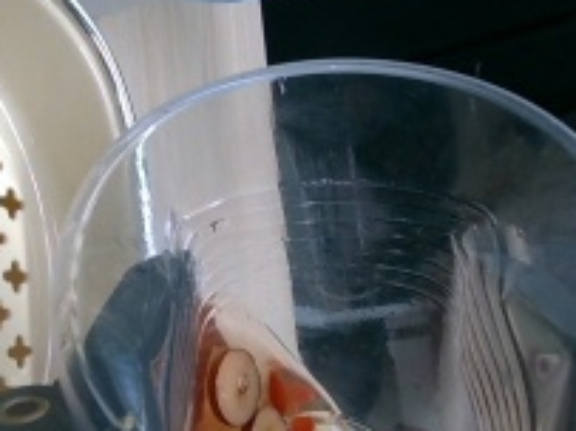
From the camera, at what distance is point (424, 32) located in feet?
5.494

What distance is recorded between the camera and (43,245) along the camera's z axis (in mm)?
158

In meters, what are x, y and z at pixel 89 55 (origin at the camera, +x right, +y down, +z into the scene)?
(-0.050, -0.040, 0.156)

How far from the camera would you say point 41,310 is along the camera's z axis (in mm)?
155

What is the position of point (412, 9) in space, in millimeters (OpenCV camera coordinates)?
(329, -543, 1681)

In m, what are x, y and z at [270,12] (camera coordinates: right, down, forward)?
(-0.052, -0.593, 1.854)

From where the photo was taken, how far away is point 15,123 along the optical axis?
157 mm

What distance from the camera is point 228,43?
20.34 inches

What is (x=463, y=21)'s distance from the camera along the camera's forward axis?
162.6 centimetres

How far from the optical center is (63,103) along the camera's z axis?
15.8 cm

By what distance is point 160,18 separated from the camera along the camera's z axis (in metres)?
0.430

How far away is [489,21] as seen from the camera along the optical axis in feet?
5.243
